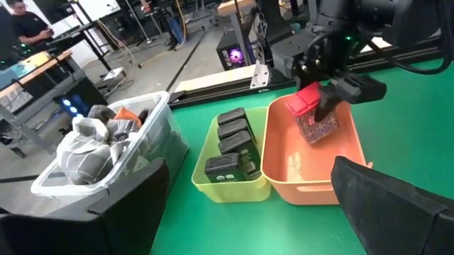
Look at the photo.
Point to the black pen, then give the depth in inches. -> There isn't a black pen in this view.
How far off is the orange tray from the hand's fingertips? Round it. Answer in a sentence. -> The orange tray lies roughly 12 inches from the fingertips.
